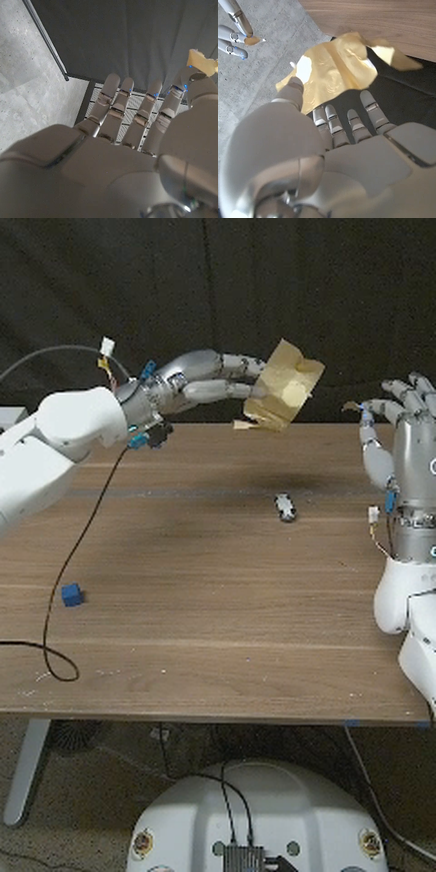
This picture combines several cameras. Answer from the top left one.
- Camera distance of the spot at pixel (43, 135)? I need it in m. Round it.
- 0.07 meters
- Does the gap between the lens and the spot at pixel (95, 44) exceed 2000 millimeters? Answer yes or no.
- no
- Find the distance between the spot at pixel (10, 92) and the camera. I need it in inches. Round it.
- 30 inches
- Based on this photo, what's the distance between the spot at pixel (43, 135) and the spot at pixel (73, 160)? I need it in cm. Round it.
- 2 centimeters
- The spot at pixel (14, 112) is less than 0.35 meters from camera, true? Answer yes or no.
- no
